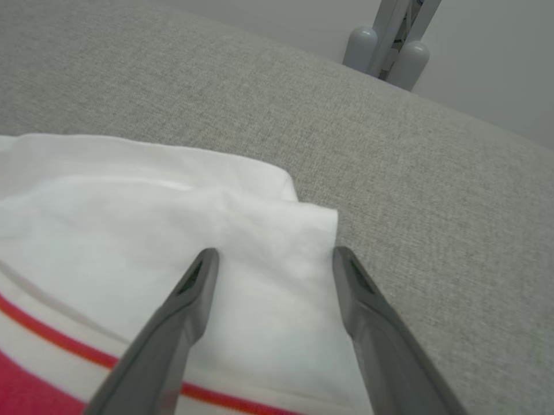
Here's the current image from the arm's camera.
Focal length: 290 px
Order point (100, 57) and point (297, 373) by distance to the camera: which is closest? point (297, 373)
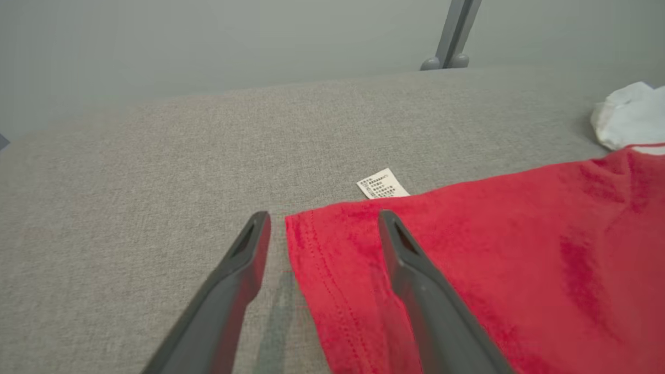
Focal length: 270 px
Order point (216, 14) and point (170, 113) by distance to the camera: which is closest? point (170, 113)
